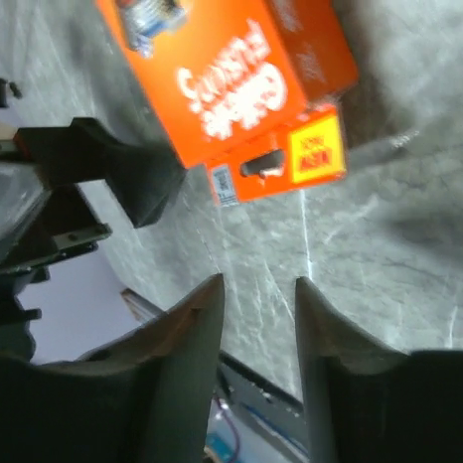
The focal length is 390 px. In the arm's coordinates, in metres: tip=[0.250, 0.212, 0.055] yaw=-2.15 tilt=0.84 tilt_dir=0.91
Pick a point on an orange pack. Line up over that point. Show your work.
Orange pack: pixel (234, 74)
Going straight down, the gripper lands at: (338, 227)
Gap right in the picture ≈ -0.034 m
Gap up in the picture ≈ 0.064 m
Picture right, in the arm's axes = (cos(yaw), sin(yaw)) = (cos(-2.15), sin(-2.15)) = (-0.547, -0.837)
Picture up, in the arm's axes = (-sin(yaw), cos(yaw)) = (0.837, -0.547)
Move = gap right · picture right + gap up · picture up = -0.034 · (-0.547, -0.837) + 0.064 · (0.837, -0.547) = (0.072, -0.007) m
New position = tip + move = (0.250, 0.212) + (0.072, -0.007) = (0.322, 0.205) m
Distance to move = √(0.072² + (-0.007)²) = 0.072 m
Lined up to begin with (within 0.02 m)? 0.072 ≥ 0.02, so no
